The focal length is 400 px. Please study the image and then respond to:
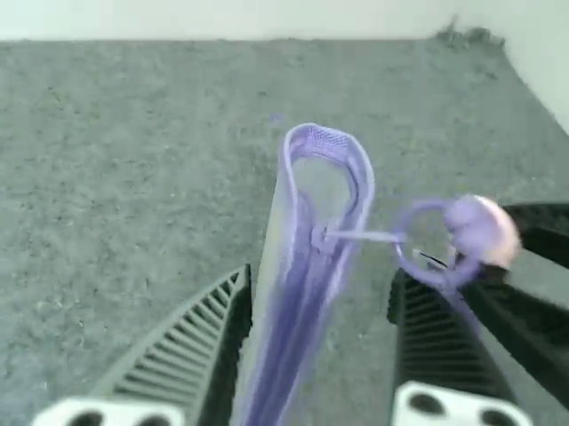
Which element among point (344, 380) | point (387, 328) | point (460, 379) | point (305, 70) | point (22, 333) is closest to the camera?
point (460, 379)

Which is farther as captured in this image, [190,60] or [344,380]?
[190,60]

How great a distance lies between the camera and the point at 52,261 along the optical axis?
1.036ft

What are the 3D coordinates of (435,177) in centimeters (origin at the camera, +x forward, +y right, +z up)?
(48.2, 18.2, 4.2)

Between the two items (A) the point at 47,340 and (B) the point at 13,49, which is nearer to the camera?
(A) the point at 47,340

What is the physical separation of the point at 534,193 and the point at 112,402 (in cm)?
56.9

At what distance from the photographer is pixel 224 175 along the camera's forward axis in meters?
0.402

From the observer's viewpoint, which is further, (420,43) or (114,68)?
(420,43)

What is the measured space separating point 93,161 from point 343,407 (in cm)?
30.4

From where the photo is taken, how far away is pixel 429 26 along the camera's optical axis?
63.0cm

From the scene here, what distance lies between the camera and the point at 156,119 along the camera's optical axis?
0.414 m

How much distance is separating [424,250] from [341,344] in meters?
0.143

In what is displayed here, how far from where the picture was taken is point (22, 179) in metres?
0.342

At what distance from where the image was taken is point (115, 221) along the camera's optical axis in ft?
1.137

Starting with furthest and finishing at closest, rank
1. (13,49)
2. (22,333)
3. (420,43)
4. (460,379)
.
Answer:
(420,43)
(13,49)
(22,333)
(460,379)

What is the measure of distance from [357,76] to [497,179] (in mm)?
224

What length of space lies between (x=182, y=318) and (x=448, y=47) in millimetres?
681

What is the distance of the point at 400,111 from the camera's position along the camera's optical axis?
529 millimetres

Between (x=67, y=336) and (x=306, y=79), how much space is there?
38.7 centimetres

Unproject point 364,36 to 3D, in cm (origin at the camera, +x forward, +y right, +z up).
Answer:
(59.4, 11.9, 25.9)

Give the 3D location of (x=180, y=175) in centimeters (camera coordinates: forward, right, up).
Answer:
(38.7, -9.9, 3.6)

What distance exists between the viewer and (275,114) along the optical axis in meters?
0.465

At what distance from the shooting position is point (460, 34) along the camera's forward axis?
66.8 centimetres
